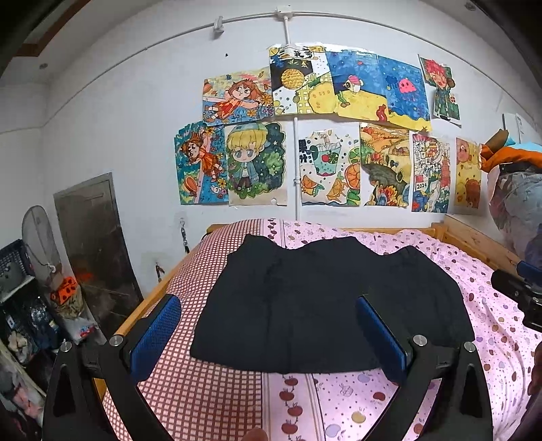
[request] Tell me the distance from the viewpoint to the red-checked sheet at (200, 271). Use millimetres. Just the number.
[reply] 473
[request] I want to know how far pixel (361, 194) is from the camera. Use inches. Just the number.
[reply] 32.6
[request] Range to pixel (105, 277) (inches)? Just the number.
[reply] 47.3
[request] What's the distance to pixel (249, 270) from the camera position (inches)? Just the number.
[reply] 14.1
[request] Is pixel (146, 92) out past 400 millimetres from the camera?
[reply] Yes
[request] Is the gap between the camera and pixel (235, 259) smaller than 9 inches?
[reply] No
